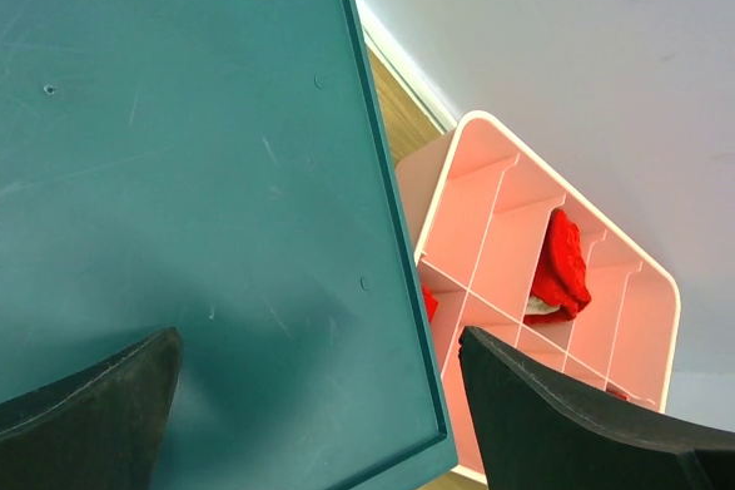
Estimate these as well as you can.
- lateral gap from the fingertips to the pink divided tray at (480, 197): right: 11.9 centimetres
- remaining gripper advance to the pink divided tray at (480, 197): 21.1 centimetres
